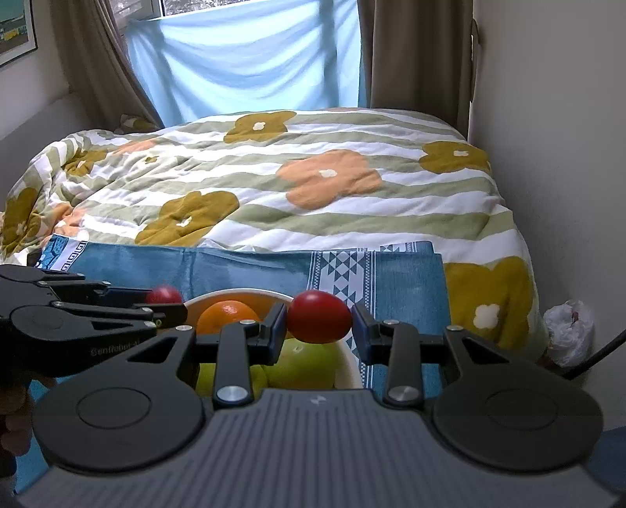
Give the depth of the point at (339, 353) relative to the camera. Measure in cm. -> 20.8 cm
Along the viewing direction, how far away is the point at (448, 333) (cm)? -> 8.7 cm
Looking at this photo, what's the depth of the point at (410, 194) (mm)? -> 706 mm
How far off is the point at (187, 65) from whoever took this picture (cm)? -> 128.3 cm
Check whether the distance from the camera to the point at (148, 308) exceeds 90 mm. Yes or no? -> yes
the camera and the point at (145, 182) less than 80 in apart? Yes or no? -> yes
